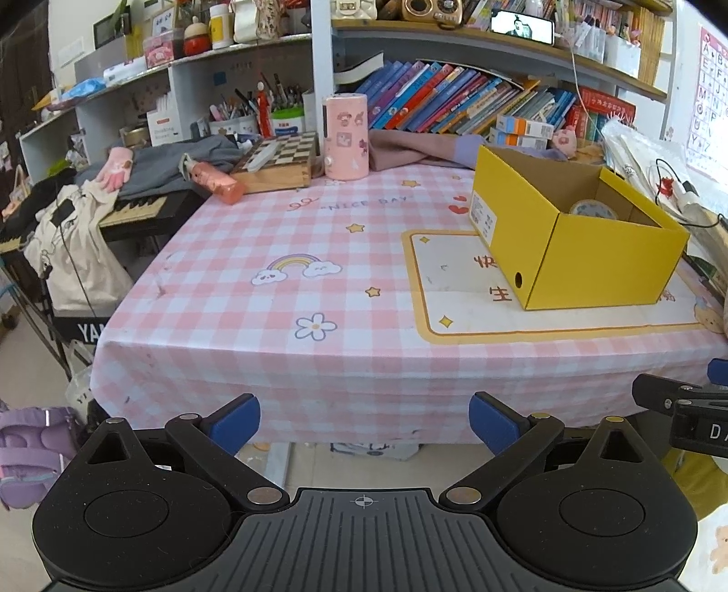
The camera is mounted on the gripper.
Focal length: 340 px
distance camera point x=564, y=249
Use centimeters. That's 27.4cm.
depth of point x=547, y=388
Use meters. Looks like 0.307m.
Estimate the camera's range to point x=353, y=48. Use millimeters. I'd estimate 730mm.
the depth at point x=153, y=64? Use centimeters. It's roughly 57.0cm from the lens.
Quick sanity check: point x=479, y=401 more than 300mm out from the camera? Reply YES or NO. NO
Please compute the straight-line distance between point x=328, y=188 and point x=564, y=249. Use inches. My estimate is 16.0in.
